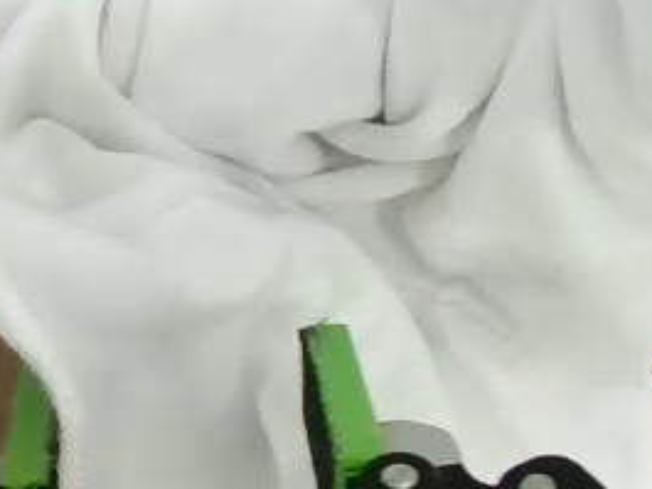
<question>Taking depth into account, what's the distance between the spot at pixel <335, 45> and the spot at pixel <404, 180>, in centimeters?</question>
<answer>roughly 3.2cm</answer>
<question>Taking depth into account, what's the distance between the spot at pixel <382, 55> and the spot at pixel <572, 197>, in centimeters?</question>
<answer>roughly 4.2cm</answer>
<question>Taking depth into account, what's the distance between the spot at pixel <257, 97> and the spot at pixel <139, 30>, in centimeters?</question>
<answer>roughly 2.4cm</answer>
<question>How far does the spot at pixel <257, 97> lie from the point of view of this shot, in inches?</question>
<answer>I'd estimate 6.1in.</answer>
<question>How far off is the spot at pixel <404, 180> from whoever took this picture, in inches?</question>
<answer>It's roughly 6.8in from the lens.</answer>
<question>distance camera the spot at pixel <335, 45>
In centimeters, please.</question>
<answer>That's 15.3cm.</answer>
